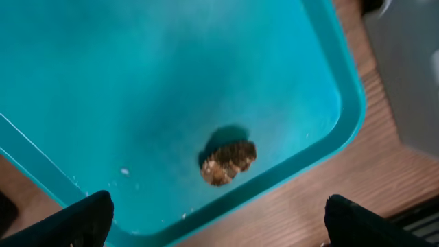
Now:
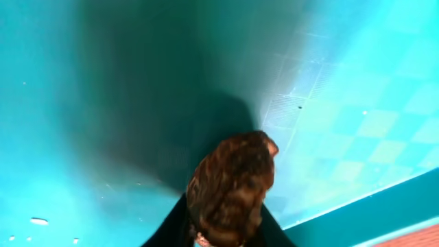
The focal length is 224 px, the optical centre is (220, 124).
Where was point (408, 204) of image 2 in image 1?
[292, 164]
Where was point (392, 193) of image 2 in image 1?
[286, 160]
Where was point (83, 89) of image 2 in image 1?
[166, 104]
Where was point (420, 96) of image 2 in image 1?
[282, 113]
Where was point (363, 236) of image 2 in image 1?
[275, 179]
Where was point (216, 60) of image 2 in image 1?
[212, 97]
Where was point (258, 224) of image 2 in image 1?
on the gripper
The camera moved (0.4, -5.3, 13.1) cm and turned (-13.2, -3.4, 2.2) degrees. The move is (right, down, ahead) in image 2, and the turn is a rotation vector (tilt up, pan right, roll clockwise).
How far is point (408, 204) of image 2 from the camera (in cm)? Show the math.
Match in image 1: (292, 164)
Lens distortion: small
Corrected for the turn = (292, 164) rotated by (13.2, 3.4, -2.2) degrees = (306, 109)
Disparity in x = 306 - 408 = -102 px
Pixels from centre = 306 - 220 = 86 px
Depth = (focal length * move right - pixels from centre * move ahead) / disparity = (224 * 0.4 - 86 * 13.1) / (-102) = (89.6 - 1126.6) / (-102) = -1037 / (-102) = 10.2 cm
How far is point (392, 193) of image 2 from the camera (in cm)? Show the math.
Match in image 1: (286, 160)
Lens distortion: small
Corrected for the turn = (286, 160) rotated by (13.2, 3.4, -2.2) degrees = (300, 105)
Disparity in x = 300 - 392 = -92 px
Pixels from centre = 300 - 220 = 80 px
Depth = (focal length * move right - pixels from centre * move ahead) / disparity = (224 * 0.4 - 80 * 13.1) / (-92) = (89.6 - 1048) / (-92) = -958.4 / (-92) = 10.4 cm
